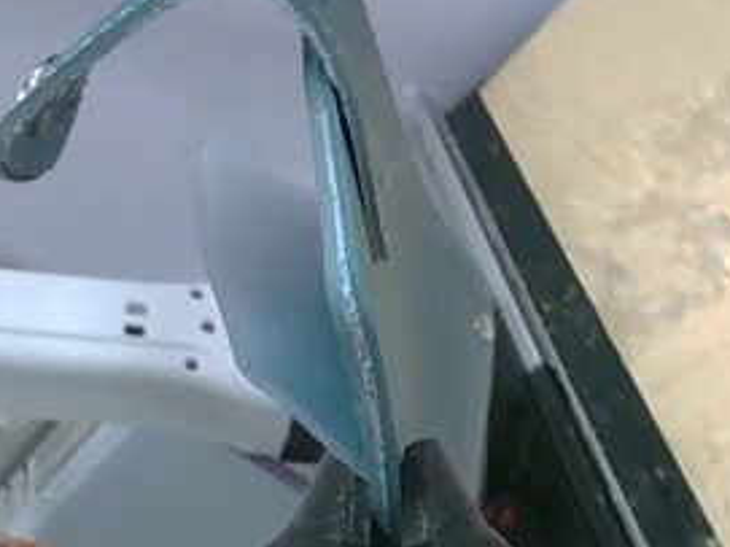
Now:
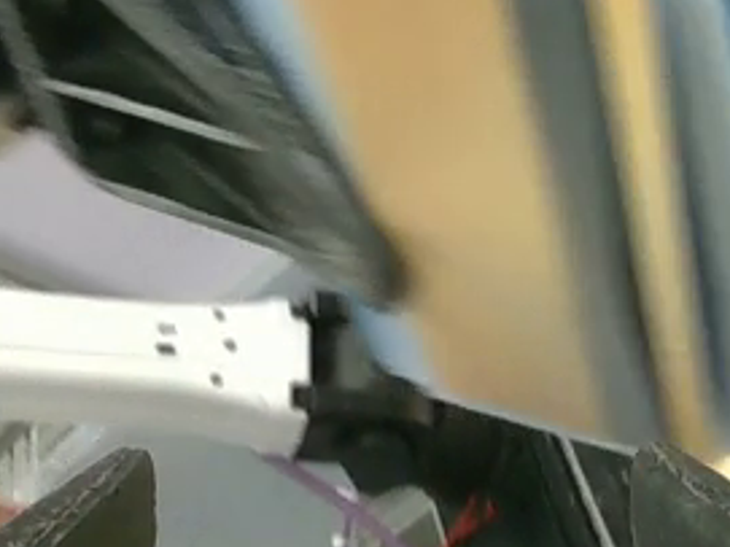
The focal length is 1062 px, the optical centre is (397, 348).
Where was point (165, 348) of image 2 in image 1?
[134, 330]
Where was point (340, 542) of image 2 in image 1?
out of view
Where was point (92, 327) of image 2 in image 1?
[50, 310]
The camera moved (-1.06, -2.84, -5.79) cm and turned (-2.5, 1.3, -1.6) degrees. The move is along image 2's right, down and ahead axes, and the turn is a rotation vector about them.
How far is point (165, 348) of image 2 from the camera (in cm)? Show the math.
In image 1: (134, 330)
Lens distortion: small
Without the rotation = (134, 330) rotated by (2.5, -1.3, 1.6) degrees = (109, 276)
Shift in y = 276 - 348 = -72 px
Pixels from centre = 276 - 348 = -72 px
Depth = (focal length * move down - pixels from centre * move ahead) / shift = (1062 * (-2.84) - (-72) * (-5.79)) / (-72) = (-3016.08 - 416.88) / (-72) = -3432.96 / (-72) = 47.7 cm
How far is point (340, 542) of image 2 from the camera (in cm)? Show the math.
In image 1: out of view, so can't triangulate
Depth by eye: about 66.3 cm
